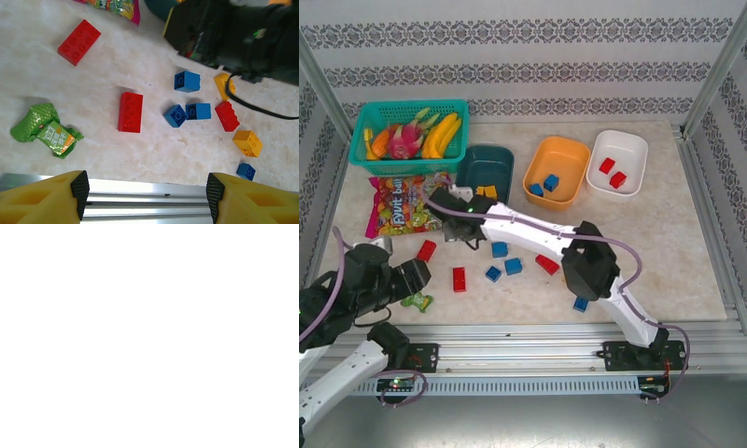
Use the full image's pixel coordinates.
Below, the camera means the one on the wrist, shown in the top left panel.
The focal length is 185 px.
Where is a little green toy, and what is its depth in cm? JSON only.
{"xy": [44, 131], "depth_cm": 23.8}
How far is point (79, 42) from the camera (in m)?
0.269
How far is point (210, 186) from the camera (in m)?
0.089
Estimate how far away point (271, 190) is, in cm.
7.0
